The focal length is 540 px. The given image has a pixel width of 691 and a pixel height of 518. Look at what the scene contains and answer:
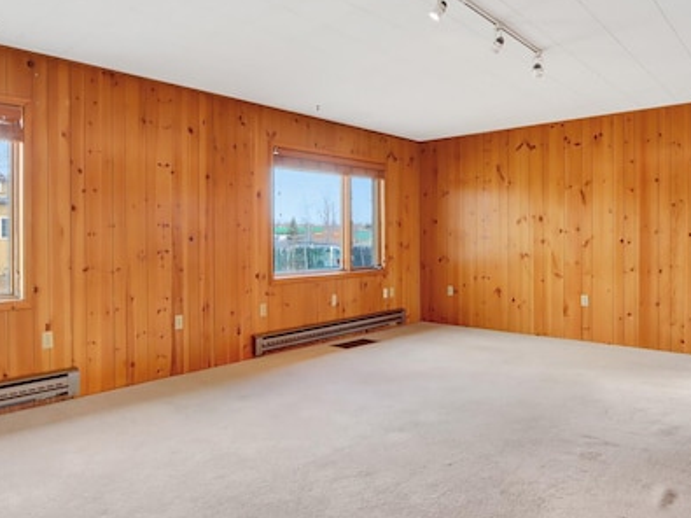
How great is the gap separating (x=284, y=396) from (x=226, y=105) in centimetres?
248

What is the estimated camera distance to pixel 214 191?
4.47 m

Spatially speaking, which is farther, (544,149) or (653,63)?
(544,149)

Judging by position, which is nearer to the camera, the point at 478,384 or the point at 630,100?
the point at 478,384

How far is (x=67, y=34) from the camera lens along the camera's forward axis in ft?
9.92

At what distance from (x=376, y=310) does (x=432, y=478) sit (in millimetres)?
3752

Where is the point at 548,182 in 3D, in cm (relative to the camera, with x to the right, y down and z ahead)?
(214, -81, 574)

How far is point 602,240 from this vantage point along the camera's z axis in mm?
5436

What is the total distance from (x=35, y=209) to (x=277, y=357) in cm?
233

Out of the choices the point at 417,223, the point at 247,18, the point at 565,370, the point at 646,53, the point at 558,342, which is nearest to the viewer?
the point at 247,18

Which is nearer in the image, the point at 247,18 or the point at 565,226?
the point at 247,18

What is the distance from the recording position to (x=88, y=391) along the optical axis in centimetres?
368

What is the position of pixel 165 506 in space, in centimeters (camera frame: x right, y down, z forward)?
(-73, 100, 219)

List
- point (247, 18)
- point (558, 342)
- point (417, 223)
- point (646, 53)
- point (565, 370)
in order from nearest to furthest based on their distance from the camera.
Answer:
point (247, 18), point (646, 53), point (565, 370), point (558, 342), point (417, 223)

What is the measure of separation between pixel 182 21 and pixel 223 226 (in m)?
1.97

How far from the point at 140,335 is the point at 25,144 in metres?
1.54

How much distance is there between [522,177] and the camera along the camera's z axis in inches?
233

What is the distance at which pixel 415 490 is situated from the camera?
2.36 m

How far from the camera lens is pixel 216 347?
452 cm

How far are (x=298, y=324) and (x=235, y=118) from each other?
6.72 feet

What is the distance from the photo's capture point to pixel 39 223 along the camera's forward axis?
3.39 m

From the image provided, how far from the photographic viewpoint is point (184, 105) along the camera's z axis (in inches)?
166

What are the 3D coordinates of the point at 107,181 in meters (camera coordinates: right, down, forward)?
(-1.70, -0.56, 3.74)
